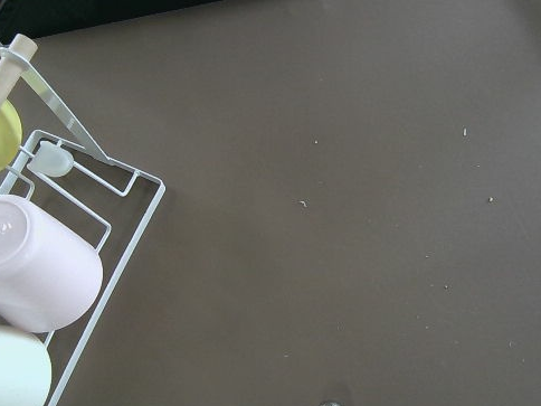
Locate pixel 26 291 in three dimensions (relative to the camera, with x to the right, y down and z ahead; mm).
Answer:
(-150, 55, 325)

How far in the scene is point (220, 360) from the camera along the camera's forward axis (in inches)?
17.48

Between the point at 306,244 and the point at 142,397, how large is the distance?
0.19 metres

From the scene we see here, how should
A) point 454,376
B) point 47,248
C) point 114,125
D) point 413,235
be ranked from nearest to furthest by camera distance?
1. point 47,248
2. point 454,376
3. point 413,235
4. point 114,125

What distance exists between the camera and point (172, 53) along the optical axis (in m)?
0.54

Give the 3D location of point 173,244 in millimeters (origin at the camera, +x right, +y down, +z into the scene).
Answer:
(-88, 38, 476)

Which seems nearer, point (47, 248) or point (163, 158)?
point (47, 248)

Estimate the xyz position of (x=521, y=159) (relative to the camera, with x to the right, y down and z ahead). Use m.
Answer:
(0.245, -0.043, 0.500)

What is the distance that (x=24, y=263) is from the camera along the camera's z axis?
0.31 metres

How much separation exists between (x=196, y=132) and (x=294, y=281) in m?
0.17

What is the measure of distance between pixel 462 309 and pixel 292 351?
0.16 m

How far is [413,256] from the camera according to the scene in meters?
0.47

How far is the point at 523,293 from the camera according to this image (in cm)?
46.0

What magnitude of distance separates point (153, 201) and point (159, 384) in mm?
161

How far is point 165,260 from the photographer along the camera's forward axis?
472 millimetres

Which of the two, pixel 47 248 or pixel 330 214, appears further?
pixel 330 214

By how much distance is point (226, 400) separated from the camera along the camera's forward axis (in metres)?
0.43

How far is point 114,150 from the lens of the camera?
50.5cm

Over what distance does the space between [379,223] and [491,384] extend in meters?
0.17

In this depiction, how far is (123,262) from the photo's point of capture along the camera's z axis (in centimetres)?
46.6

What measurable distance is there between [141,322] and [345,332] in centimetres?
17.9

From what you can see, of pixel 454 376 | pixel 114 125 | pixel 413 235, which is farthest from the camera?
pixel 114 125

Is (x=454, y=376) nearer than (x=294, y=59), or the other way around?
(x=454, y=376)
